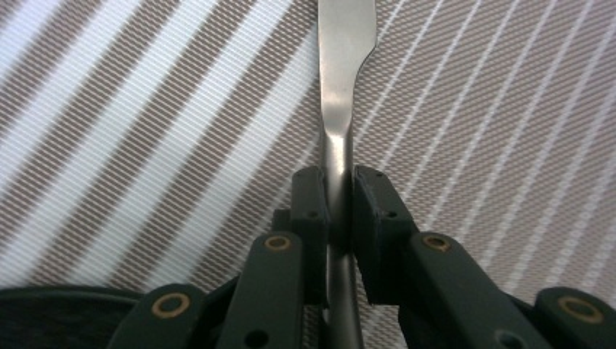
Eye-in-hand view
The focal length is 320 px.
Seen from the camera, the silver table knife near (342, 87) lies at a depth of 9 cm.
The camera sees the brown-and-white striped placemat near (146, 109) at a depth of 11 cm.
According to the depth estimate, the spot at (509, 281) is 11 cm from the camera.
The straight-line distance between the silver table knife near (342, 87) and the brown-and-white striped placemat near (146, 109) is 7 cm.
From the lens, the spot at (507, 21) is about 12 cm away.
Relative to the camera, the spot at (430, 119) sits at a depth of 12 cm.
